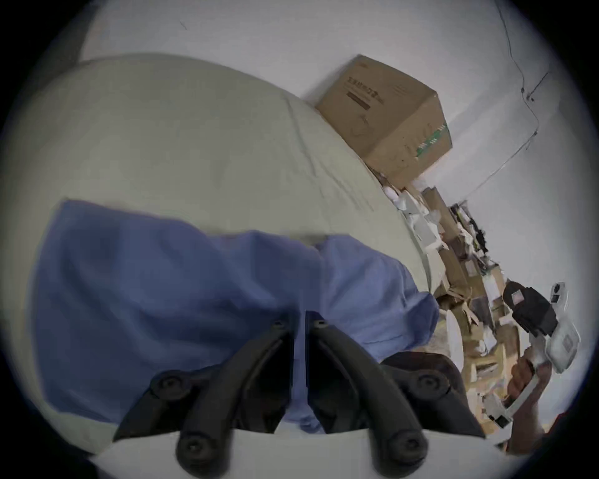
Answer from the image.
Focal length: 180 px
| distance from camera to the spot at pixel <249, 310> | 11.3 cm |
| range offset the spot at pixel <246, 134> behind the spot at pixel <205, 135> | 6.0 cm |
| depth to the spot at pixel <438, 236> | 66.1 cm |
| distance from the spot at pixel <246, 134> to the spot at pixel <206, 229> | 20.8 cm |
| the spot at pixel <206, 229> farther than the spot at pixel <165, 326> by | 5.8 cm |
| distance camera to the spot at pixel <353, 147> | 75.3 cm |
